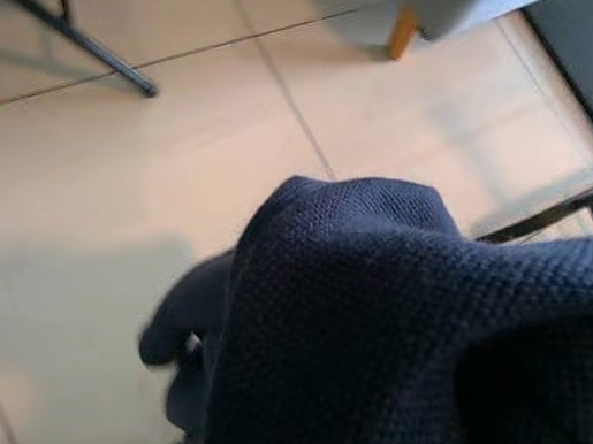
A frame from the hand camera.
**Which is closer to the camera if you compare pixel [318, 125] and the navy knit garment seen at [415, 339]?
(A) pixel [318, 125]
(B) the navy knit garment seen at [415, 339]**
(B)

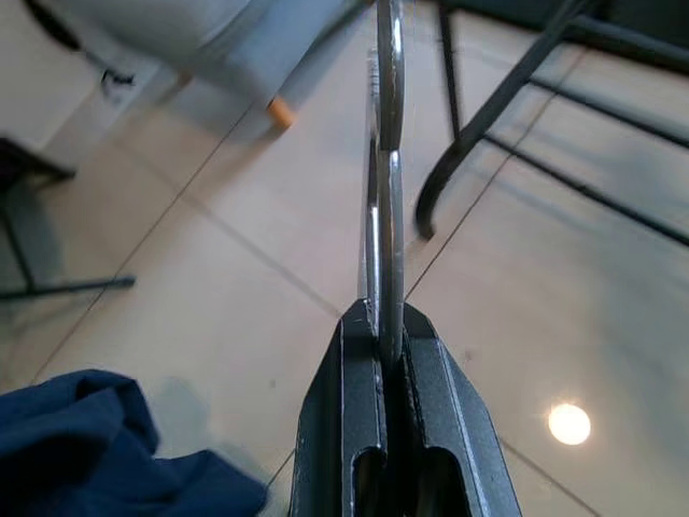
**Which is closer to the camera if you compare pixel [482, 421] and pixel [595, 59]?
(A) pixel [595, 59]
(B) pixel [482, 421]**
(B)

